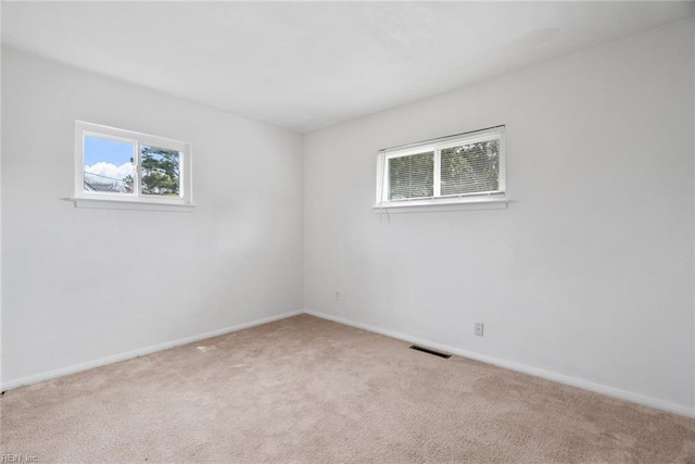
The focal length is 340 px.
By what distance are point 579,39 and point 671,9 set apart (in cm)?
46

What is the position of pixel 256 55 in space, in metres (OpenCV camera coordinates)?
(-0.69, -1.33, 2.54)

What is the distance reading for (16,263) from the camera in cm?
246

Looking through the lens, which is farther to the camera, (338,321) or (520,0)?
(338,321)

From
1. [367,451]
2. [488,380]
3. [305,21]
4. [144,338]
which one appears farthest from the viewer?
[144,338]

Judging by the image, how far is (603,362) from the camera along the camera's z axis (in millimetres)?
2393

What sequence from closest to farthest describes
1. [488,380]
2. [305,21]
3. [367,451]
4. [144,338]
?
[367,451] < [305,21] < [488,380] < [144,338]

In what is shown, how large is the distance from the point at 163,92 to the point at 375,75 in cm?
203

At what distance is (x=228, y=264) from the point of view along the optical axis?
378cm

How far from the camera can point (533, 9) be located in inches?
79.7

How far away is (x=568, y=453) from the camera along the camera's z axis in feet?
5.74

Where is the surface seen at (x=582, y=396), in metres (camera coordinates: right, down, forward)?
(1.64, 1.15, 2.35)

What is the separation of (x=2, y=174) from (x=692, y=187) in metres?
4.62

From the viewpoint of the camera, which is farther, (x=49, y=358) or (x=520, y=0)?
(x=49, y=358)

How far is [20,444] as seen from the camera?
5.86ft

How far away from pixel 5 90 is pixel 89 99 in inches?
19.6

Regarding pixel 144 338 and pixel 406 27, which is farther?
pixel 144 338

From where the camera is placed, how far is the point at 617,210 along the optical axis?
2.34 m

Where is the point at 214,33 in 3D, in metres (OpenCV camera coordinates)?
(-0.89, -1.33, 2.24)

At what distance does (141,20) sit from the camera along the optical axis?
210cm

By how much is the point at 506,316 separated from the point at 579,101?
5.79 feet

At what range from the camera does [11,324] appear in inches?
96.1

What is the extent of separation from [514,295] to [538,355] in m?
0.50
